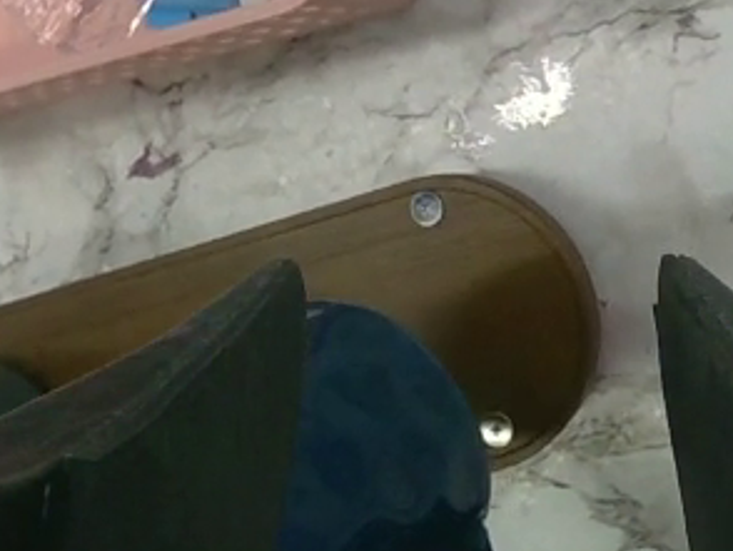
How far into the scene is the point at (235, 81), counting from the camera, in metres? No need to be exact.
Answer:
0.39 meters
In this picture, how far from the camera is the point at (719, 213), in metres? No need to be exact.
Answer:
0.31 meters
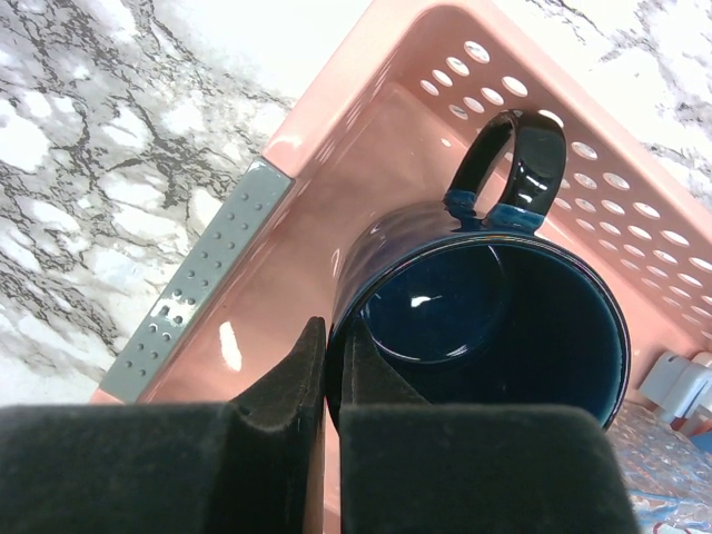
How far into the scene is the point at (683, 98), counting from the camera, in metres? No need to be exact.
Answer:
0.20 meters
In this picture, how far from the camera is the point at (537, 200), in metres? No need to be exact.
Answer:
0.12 meters
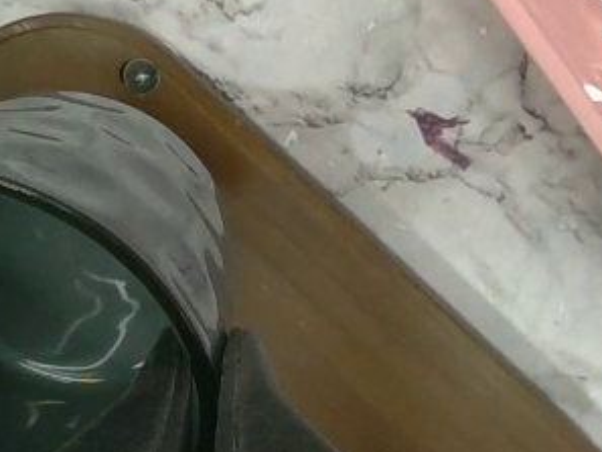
How far into the scene is the point at (140, 37), counting from the camera, in metres? No need to be exact.
Answer:
0.25 meters
In this picture, how far from the camera is the point at (442, 434), in metres? No need to be exact.
Answer:
0.29 meters
